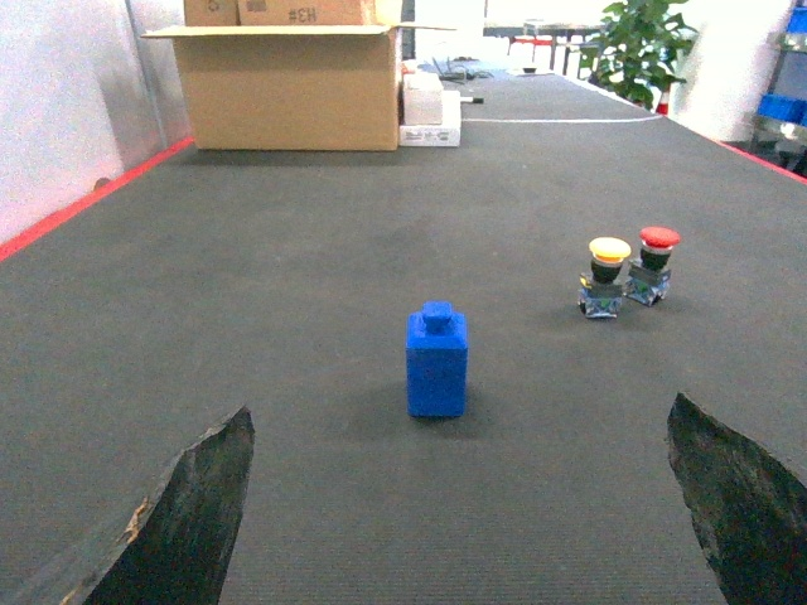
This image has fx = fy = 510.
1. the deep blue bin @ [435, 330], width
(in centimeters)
Approximately 4.4 centimeters.
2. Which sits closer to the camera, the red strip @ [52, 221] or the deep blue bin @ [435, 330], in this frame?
The deep blue bin.
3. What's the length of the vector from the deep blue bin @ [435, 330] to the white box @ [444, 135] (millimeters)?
Approximately 880 millimeters.
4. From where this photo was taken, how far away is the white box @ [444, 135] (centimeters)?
Approximately 115.0 centimeters.
